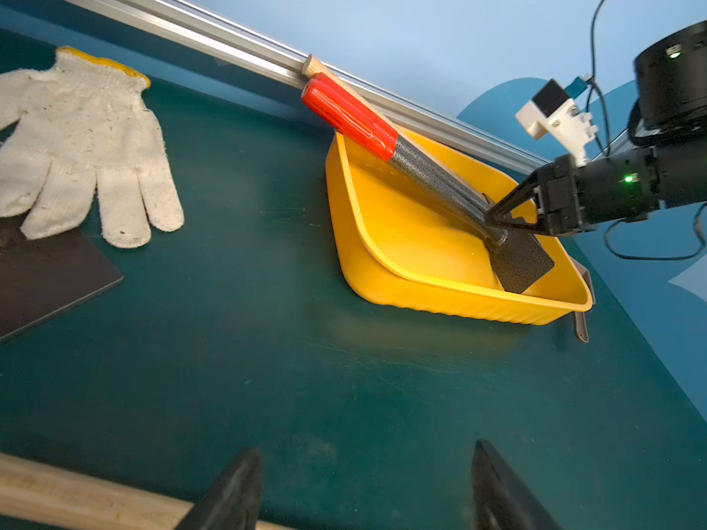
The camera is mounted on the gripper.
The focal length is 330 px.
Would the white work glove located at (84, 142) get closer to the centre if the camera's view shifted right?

no

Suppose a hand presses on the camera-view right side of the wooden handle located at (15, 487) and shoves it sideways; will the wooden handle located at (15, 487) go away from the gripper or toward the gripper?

away from the gripper

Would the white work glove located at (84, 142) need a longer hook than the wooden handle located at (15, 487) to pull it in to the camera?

yes

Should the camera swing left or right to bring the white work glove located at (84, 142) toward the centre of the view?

left

